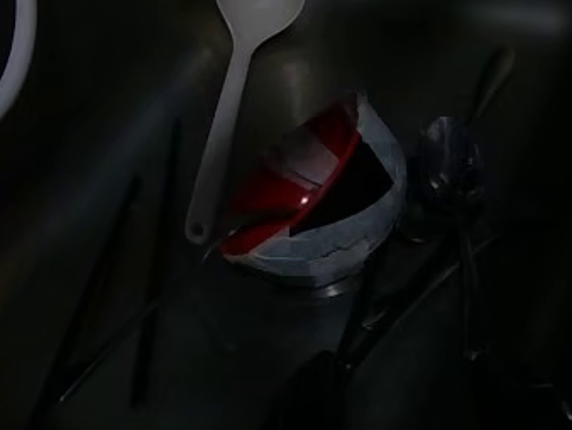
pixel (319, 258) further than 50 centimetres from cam nope
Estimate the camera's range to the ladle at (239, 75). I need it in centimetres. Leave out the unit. 51.8
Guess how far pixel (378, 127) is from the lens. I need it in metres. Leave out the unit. 0.382
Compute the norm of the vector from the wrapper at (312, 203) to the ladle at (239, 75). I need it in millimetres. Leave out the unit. 192
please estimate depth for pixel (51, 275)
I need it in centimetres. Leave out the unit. 42.0
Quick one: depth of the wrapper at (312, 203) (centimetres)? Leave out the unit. 35.8
